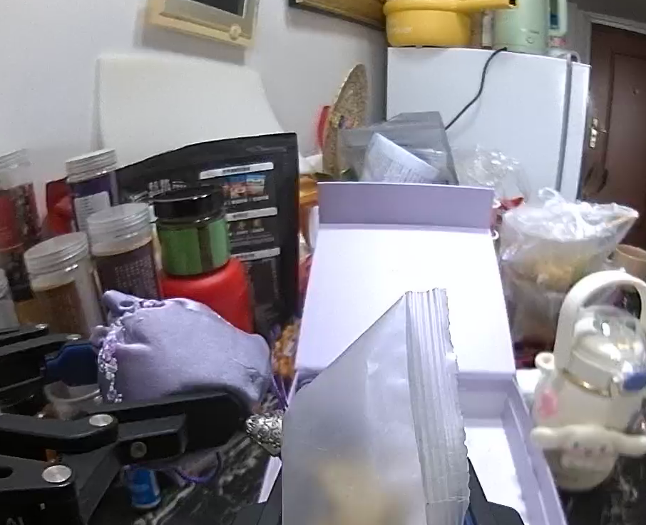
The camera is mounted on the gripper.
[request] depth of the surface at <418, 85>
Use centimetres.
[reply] around 104.4 cm
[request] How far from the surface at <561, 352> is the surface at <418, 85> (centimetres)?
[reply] around 91.3 cm
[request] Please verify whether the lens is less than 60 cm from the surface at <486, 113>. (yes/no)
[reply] no
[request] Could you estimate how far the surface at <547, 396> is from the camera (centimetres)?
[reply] around 30.6 cm
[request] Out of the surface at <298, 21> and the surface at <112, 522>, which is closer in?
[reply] the surface at <112, 522>
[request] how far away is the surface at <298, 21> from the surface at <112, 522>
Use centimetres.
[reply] around 91.6 cm
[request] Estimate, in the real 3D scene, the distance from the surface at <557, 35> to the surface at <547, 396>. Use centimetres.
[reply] around 103.3 cm
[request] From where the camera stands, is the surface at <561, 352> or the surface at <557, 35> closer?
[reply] the surface at <561, 352>
